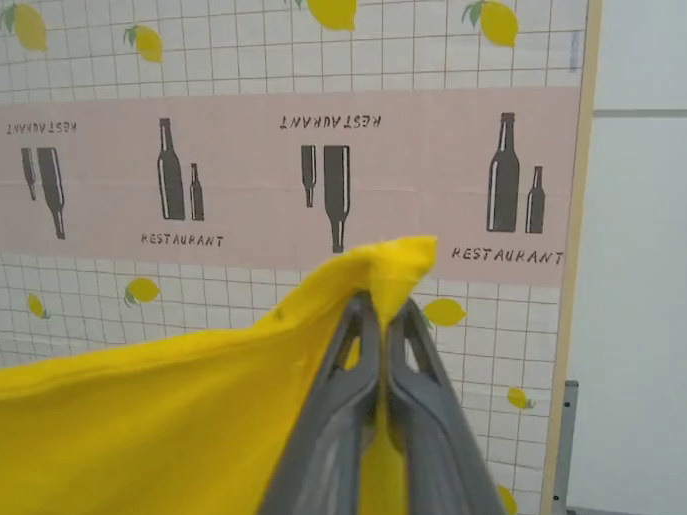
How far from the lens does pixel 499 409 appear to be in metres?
0.83

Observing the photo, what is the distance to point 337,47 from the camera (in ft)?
2.60

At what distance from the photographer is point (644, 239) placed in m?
0.88

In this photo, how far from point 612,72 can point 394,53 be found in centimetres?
39.6

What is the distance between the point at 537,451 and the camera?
82.2 centimetres

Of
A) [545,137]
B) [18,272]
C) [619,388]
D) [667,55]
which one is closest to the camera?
[545,137]

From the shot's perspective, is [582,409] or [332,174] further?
[582,409]

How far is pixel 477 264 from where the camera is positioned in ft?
2.61

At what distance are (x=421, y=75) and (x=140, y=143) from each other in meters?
0.52

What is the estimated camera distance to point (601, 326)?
930mm

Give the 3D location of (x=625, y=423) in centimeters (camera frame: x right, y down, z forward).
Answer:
(56.3, 33.2, 95.3)

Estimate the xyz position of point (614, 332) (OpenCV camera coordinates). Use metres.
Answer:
(0.523, 0.145, 0.925)

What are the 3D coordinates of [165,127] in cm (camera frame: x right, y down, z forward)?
(-31.7, -23.2, 90.2)

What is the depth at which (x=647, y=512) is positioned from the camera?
976mm

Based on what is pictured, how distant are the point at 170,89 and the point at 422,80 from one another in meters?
0.44

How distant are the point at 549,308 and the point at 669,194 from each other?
0.33 m

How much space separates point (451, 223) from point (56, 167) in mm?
767

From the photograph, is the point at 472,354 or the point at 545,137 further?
the point at 472,354

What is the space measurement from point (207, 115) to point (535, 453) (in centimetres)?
81.1

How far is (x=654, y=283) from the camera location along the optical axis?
888 mm

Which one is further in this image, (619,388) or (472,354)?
(619,388)

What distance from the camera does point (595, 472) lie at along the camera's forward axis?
3.245 ft

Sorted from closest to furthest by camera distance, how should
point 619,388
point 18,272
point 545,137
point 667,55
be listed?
point 545,137
point 667,55
point 619,388
point 18,272
